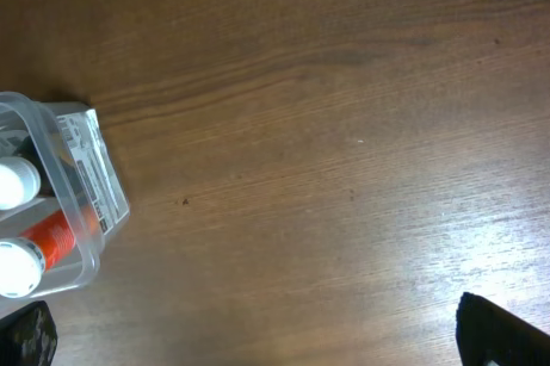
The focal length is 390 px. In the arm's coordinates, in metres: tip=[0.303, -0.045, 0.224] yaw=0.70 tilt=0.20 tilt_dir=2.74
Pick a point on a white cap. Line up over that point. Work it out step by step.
White cap: at (8, 180)
Spot straight below the gripper: (268, 154)
Error right in the picture ~ -0.145 m
Error up in the picture ~ 0.003 m
Picture right, in the arm's axes = (cos(yaw), sin(yaw)) = (cos(0.70), sin(0.70)) = (0.765, 0.644)
Picture up, in the arm's axes = (-sin(yaw), cos(yaw)) = (-0.644, 0.765)
Move = error right * picture right + error up * picture up = -0.145 * (0.765, 0.644) + 0.003 * (-0.644, 0.765) = (-0.113, -0.091) m
Goal = tip + move = (0.303, -0.045) + (-0.113, -0.091) = (0.190, -0.136) m
Distance to move = sqrt((-0.113)**2 + (-0.091)**2) = 0.145 m
Already lined up (within 0.02 m)? 0.145 >= 0.02, so no
